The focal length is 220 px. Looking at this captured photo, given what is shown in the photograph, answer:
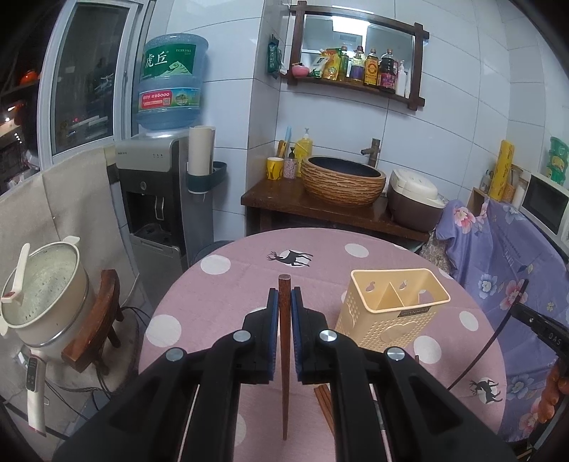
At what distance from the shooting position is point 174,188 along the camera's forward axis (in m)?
0.665

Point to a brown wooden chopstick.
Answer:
[285, 355]

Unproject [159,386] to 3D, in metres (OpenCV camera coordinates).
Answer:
(-0.037, 0.044, 0.045)

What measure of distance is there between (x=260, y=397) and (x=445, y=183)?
139.2cm

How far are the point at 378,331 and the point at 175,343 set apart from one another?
12.18 inches

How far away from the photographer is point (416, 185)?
66.8cm

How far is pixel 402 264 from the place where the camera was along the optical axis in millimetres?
556

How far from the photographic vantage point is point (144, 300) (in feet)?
3.283

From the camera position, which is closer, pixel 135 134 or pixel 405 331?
pixel 405 331

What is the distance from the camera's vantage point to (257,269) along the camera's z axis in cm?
49.0

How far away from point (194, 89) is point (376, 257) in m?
0.837

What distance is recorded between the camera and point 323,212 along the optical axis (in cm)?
81.4

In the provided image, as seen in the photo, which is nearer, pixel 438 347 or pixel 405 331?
pixel 405 331

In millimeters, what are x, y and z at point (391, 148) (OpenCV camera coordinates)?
(588, -500, 1031)

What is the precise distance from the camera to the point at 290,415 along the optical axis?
225mm

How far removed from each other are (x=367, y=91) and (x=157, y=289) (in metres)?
1.469

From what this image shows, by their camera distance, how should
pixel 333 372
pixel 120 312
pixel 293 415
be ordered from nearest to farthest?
pixel 333 372, pixel 293 415, pixel 120 312

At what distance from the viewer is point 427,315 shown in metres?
0.236
